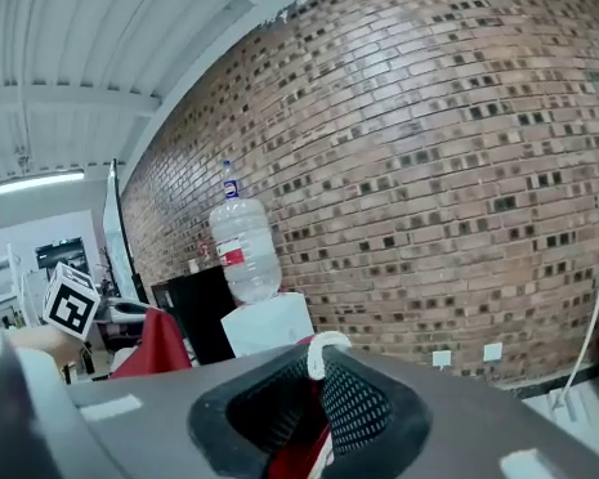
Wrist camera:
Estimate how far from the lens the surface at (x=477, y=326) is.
0.606 metres
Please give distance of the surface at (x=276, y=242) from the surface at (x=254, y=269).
0.313 metres
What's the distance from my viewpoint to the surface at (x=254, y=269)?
0.781 metres
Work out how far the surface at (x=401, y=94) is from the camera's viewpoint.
0.628 metres
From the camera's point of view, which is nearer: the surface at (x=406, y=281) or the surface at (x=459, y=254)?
The surface at (x=459, y=254)
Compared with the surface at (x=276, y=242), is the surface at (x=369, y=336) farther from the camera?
Nope
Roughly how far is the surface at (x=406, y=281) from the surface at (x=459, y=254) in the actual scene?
0.247 metres
